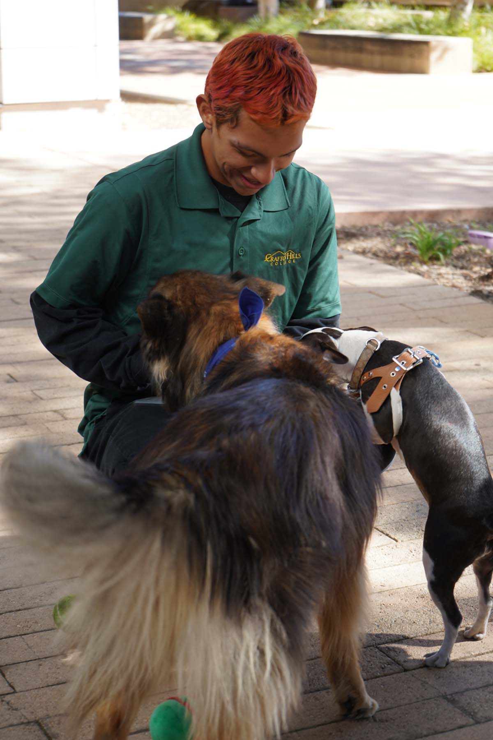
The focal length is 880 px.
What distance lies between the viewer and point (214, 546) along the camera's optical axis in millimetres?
1995

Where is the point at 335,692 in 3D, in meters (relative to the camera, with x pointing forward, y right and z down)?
(2.75, 0.28, 1.00)

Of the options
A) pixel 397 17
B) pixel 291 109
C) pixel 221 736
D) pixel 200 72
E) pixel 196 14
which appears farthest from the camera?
pixel 196 14

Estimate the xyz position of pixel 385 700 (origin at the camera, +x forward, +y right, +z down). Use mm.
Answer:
(2848, 450, 1066)

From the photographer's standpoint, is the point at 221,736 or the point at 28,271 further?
the point at 28,271

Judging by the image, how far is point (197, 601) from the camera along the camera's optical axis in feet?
6.57

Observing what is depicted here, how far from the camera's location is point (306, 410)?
227 cm

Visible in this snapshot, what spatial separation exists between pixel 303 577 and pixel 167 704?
2.36 ft

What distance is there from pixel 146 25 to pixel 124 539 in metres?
35.1

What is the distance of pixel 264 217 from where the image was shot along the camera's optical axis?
329 centimetres

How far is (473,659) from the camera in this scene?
9.98 feet

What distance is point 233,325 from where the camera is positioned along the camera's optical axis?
276 centimetres

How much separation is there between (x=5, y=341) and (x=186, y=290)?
3424 millimetres

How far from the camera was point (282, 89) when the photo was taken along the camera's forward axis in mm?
2799

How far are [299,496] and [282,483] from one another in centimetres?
6

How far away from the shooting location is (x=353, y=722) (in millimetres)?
2750

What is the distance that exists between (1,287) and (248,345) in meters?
4.82

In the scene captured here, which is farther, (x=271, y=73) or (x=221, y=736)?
(x=271, y=73)

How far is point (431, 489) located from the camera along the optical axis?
289 centimetres

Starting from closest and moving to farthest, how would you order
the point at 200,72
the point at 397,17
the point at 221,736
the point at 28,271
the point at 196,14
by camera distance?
the point at 221,736 < the point at 28,271 < the point at 200,72 < the point at 397,17 < the point at 196,14

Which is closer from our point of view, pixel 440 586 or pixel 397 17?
pixel 440 586

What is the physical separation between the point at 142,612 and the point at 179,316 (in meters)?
1.07

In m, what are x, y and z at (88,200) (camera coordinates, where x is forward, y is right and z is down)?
(3.18, -0.57, -0.61)
